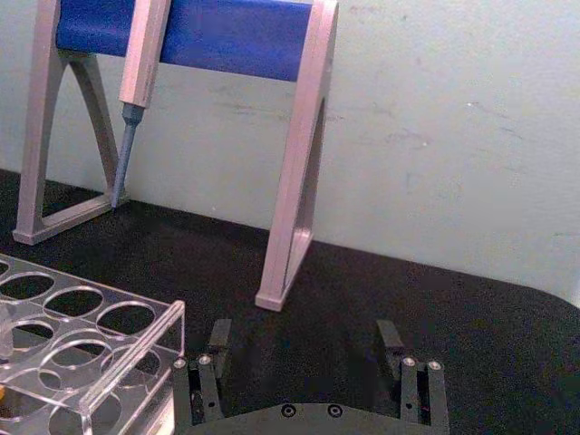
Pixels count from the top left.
With point (534, 362) as zero, what's the depth of point (358, 209)? Reply in plain English.
Looks like 15.2 centimeters.
distance camera point (295, 51)
Reply in plain English.
That's 30.9 centimeters.
Looking at this photo, what's the depth of point (234, 405)? Reply in plain English.
I'd estimate 24.1 centimeters.
Camera-to-point (480, 76) range? Reply in plain English.
Around 38.8 centimeters.
Using depth, how far is point (295, 51) from point (480, 76)? Reply in plain English.
Somewhere around 22.0 centimeters.
Can you tell how far point (183, 37) is from the camera? Reply in plain English.
Close to 33.0 centimeters.
What's the distance from my viewpoint to point (556, 312)? Reply in plain English.
40.2 centimeters.
So how far is point (556, 312) from point (234, 405)? Reply in plain English.
~37.9 centimeters
